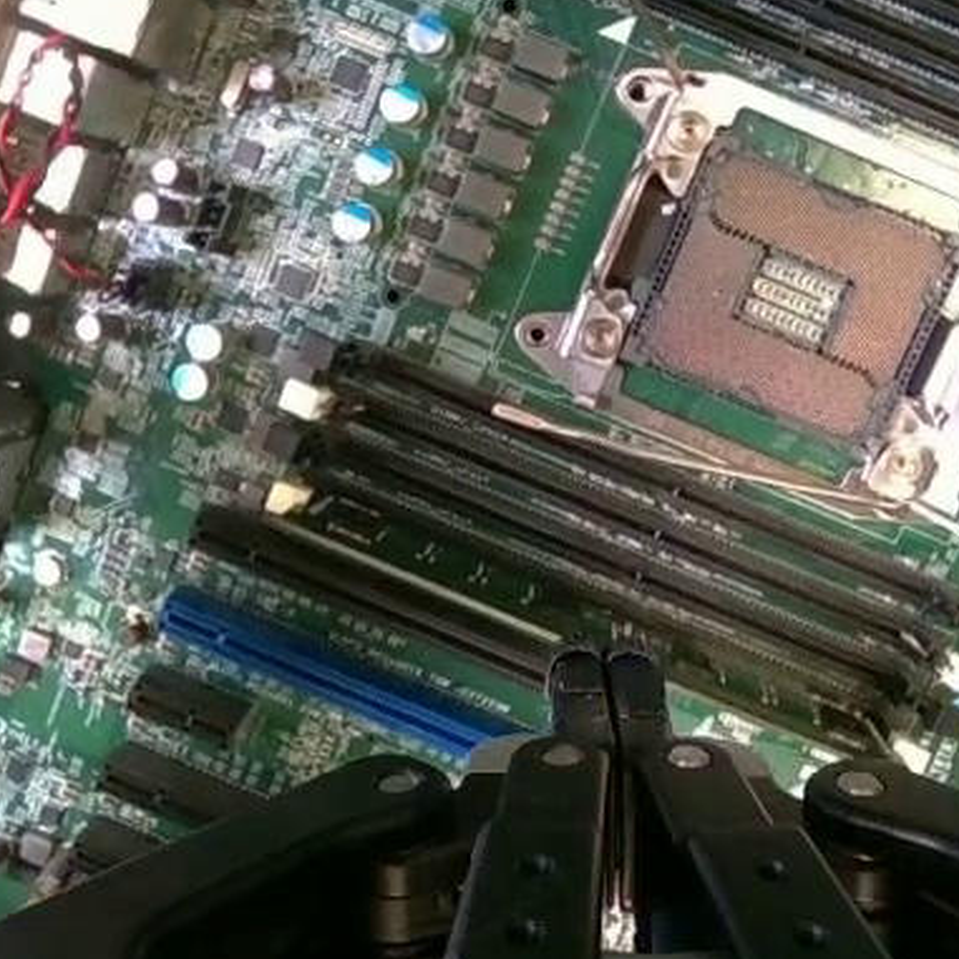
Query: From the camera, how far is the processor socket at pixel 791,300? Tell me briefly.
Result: The range from the camera to the processor socket at pixel 791,300 is 212 mm.
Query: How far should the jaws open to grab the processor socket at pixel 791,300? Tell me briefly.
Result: The processor socket at pixel 791,300 is approximately 58 mm in width.
